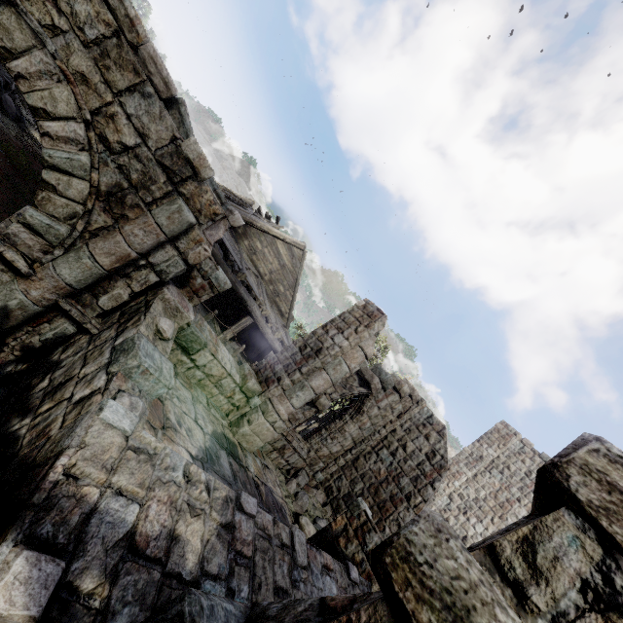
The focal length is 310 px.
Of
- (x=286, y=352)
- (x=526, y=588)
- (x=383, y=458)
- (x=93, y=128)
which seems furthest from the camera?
(x=383, y=458)

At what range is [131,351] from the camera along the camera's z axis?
4.06 m

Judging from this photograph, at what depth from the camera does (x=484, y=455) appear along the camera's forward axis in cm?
1923

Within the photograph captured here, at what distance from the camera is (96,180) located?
422cm

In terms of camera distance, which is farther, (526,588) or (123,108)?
(123,108)

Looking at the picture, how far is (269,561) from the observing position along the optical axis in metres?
3.20

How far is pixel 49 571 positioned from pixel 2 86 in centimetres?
2090

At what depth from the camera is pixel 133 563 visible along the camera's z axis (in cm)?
212

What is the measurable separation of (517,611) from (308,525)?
905 centimetres

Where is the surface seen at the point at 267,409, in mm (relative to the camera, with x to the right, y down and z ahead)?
(-1205, 2662, 8477)

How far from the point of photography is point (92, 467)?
2.24m

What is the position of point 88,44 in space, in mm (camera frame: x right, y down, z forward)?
(-2635, -3151, 3674)

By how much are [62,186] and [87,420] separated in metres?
3.42

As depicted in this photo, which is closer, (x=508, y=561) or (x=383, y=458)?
(x=508, y=561)

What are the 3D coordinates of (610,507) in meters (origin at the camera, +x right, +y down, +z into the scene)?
(1.36, 0.89, 1.42)

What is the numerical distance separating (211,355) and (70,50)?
18.9 feet

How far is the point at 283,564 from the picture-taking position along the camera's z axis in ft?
11.0

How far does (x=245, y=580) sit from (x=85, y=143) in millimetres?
5321

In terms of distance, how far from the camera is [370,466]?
38.6 ft

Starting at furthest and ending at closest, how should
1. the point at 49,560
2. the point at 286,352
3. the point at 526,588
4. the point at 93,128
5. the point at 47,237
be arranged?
1. the point at 286,352
2. the point at 47,237
3. the point at 93,128
4. the point at 49,560
5. the point at 526,588

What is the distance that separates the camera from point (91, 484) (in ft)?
7.13

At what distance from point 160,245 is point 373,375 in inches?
324
